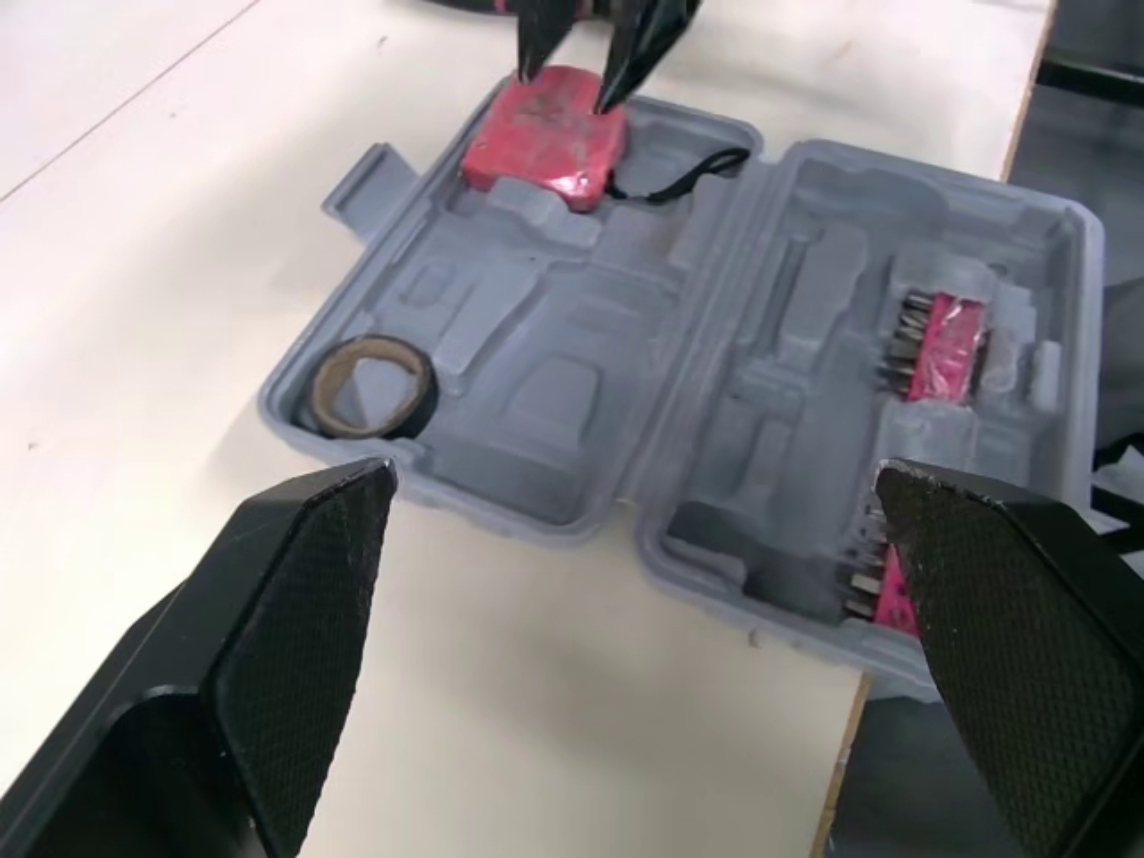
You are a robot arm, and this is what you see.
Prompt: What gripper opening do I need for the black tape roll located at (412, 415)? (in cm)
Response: 4.3

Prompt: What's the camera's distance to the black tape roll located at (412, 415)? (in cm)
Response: 22.9

